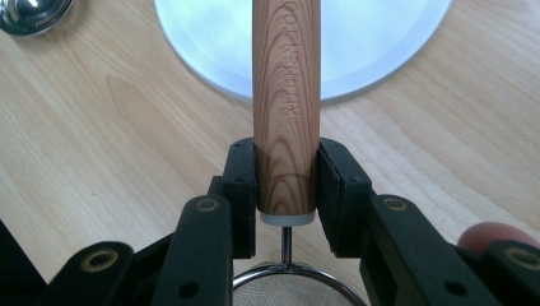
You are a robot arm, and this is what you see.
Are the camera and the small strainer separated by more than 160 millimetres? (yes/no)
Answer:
No.
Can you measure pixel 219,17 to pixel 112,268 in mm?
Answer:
180 millimetres.
